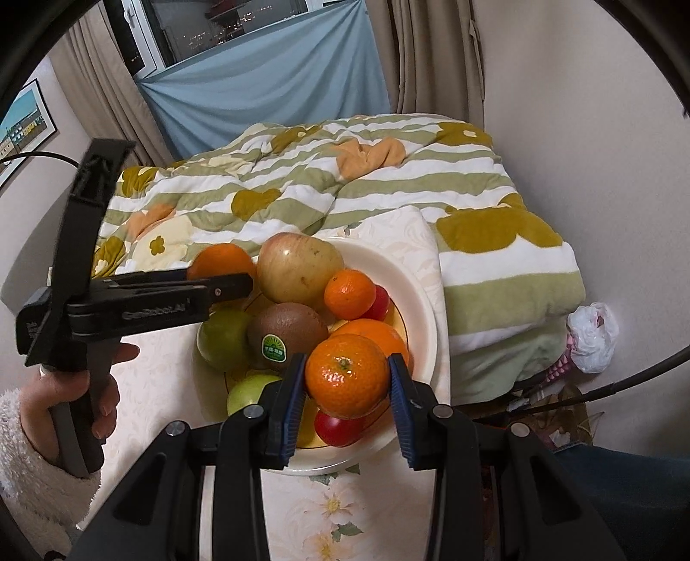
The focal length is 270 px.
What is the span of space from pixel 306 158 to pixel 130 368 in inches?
30.65

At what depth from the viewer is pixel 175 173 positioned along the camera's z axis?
810mm

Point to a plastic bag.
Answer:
(593, 337)

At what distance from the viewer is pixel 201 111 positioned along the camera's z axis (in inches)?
42.02

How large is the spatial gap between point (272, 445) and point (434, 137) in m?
0.916

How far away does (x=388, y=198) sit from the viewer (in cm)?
61.0

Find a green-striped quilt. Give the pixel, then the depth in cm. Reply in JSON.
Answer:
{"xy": [345, 186], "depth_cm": 67.8}

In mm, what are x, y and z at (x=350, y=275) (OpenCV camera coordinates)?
(3, -13, 178)

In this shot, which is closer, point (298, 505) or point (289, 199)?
point (298, 505)

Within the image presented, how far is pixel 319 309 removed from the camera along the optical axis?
199 mm

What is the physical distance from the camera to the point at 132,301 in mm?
95

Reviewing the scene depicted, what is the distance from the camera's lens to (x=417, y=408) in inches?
3.08

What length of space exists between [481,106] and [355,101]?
0.632 metres

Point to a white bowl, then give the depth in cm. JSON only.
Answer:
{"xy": [425, 311], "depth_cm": 18.2}

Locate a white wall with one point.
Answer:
(582, 130)

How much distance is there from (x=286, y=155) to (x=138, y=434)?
3.099 feet

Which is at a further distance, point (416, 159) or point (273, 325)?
point (416, 159)

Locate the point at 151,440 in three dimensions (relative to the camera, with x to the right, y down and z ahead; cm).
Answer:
(-20.4, 15.2, 19.0)

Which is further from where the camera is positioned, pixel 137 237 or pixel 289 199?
pixel 137 237

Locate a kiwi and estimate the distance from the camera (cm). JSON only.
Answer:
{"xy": [287, 330], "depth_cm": 16.6}

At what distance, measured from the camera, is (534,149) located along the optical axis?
1.924 ft

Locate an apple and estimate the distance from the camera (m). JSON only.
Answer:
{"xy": [300, 268], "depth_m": 0.183}

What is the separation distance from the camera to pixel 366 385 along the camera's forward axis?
9.9 cm
